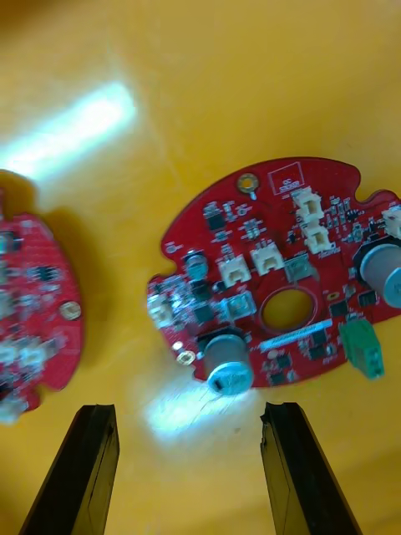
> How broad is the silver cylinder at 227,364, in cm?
Best guess: 1.5 centimeters.
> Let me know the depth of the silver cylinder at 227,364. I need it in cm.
Somewhere near 10.7 centimeters.
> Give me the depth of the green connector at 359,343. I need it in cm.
It's roughly 11.5 centimeters from the lens.
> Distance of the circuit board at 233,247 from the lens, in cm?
Looks like 10.6 centimeters.
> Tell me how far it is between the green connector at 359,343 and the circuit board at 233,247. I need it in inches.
Looks like 2.3 inches.
